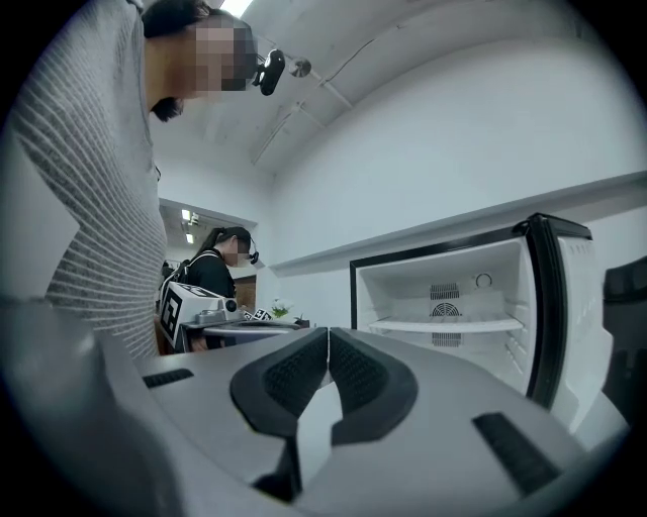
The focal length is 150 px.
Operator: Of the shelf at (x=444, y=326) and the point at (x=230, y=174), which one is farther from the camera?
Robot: the point at (x=230, y=174)
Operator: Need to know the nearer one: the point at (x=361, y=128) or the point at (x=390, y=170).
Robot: the point at (x=390, y=170)
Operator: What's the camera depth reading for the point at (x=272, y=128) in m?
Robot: about 1.81 m
